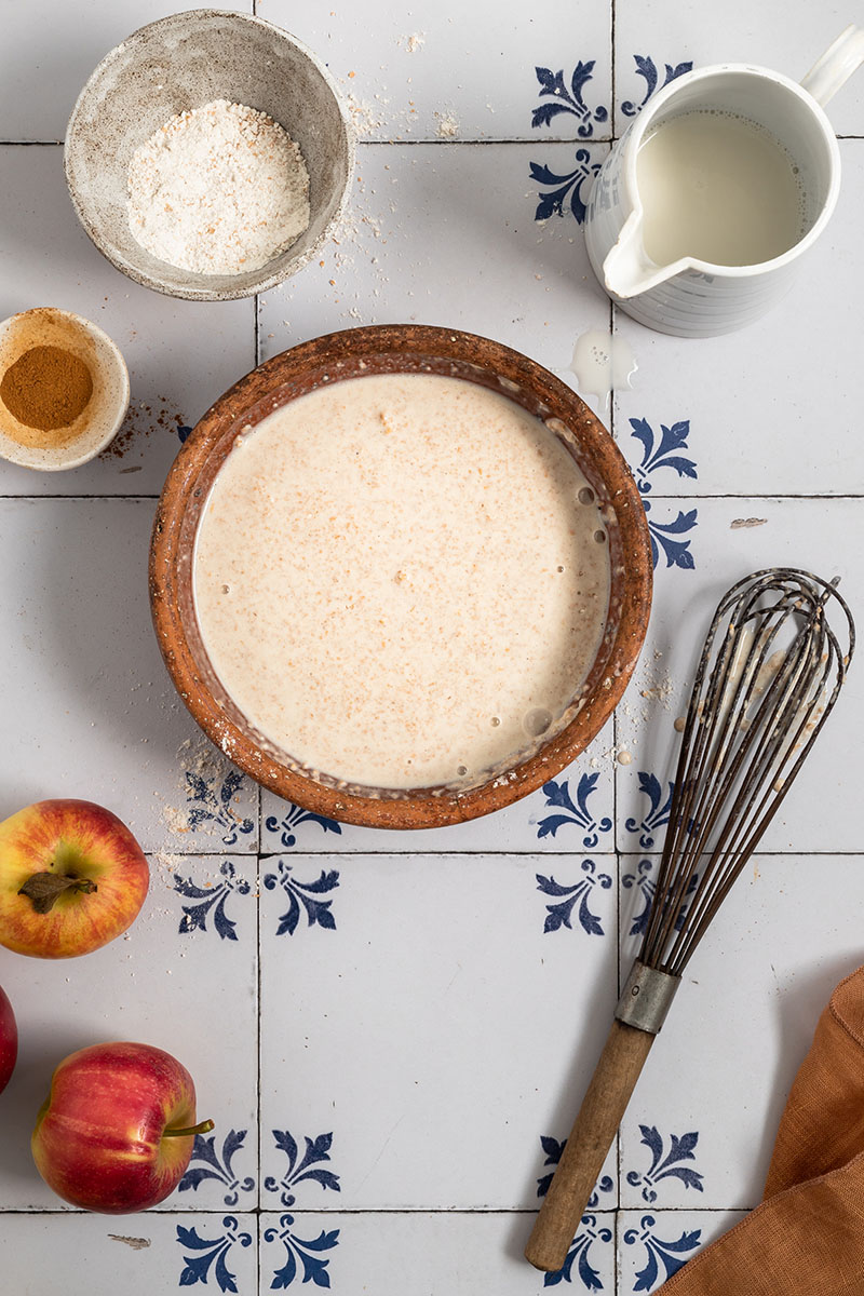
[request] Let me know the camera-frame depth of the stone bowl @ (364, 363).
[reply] 60 cm.
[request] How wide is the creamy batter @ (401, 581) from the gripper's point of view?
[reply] 17 cm.
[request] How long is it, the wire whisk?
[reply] 32 cm.
